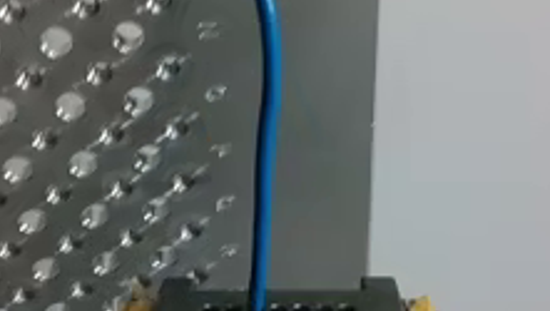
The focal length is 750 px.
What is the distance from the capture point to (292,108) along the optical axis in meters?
0.232

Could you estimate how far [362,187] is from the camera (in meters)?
0.249

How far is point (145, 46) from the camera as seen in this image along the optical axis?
21.7 centimetres

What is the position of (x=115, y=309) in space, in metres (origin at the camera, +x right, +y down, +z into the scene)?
(-0.057, 0.055, 0.262)

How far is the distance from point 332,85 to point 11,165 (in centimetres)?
10.1

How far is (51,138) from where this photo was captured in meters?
0.227

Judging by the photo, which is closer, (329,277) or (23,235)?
(23,235)

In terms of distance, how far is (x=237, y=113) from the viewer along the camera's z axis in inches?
9.06

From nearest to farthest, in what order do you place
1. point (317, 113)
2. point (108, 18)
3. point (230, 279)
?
point (108, 18) → point (317, 113) → point (230, 279)

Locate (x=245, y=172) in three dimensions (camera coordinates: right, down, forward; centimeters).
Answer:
(-1.0, 0.6, 24.1)

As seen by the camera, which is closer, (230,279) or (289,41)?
(289,41)

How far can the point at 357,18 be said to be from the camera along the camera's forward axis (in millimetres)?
220

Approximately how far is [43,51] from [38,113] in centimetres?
2.0

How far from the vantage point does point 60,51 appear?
0.214m

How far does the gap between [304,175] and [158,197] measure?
0.048m

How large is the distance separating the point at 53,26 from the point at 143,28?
2.4 cm

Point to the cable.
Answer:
(267, 153)

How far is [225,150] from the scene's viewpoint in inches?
9.29
